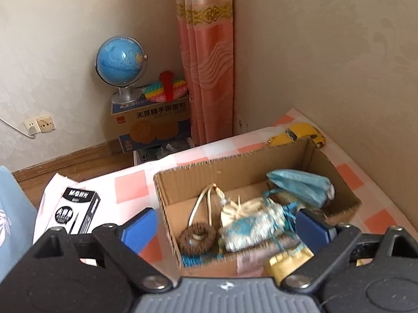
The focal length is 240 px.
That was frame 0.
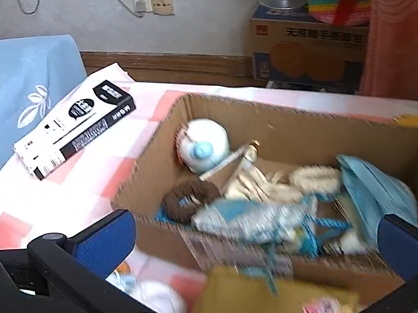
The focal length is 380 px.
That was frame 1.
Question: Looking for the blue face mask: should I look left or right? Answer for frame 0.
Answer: right

